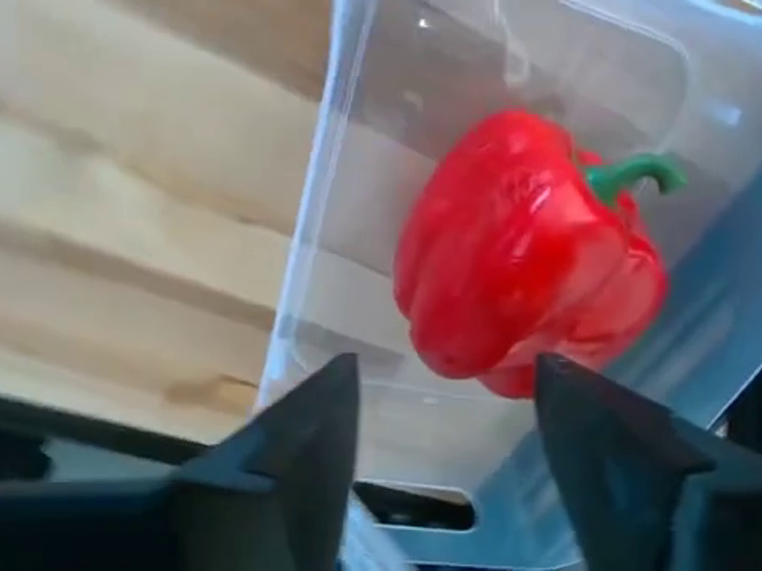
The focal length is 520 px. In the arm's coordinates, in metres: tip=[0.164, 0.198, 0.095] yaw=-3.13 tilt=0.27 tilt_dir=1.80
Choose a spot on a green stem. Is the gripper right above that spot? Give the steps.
Green stem: at (664, 173)
Where the gripper would land: (443, 290)
Gap right in the image ≈ 0.091 m
Gap up in the image ≈ 0.002 m
Image right, in the arm's axes = (cos(yaw), sin(yaw)) = (cos(-3.13), sin(-3.13)) = (-1.000, -0.012)
Image up, in the arm's axes = (-sin(yaw), cos(yaw)) = (0.012, -1.000)
Move = gap right × image right + gap up × image up = 0.091 × (-1.000, -0.012) + 0.002 × (0.012, -1.000) = (-0.091, -0.003) m
Goal = tip + move = (0.164, 0.198) + (-0.091, -0.003) = (0.073, 0.195) m
Distance to move = √((-0.091)² + (-0.003)²) = 0.091 m
Lined up (within 0.02 m)? 0.091 ≥ 0.02, so no
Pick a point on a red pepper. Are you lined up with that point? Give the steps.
Red pepper: at (531, 275)
Where the gripper would land: (443, 290)
Gap right in the image ≈ 0.020 m
Gap up in the image ≈ 0.010 m
Image right, in the arm's axes = (cos(yaw), sin(yaw)) = (cos(-3.13), sin(-3.13)) = (-1.000, -0.012)
Image up, in the arm's axes = (-sin(yaw), cos(yaw)) = (0.012, -1.000)
Move = gap right × image right + gap up × image up = 0.020 × (-1.000, -0.012) + 0.010 × (0.012, -1.000) = (-0.020, -0.010) m
Goal = tip + move = (0.164, 0.198) + (-0.020, -0.010) = (0.144, 0.188) m
Distance to move = √((-0.020)² + (-0.010)²) = 0.022 m
Lined up (within 0.02 m)? 0.022 ≥ 0.02, so no
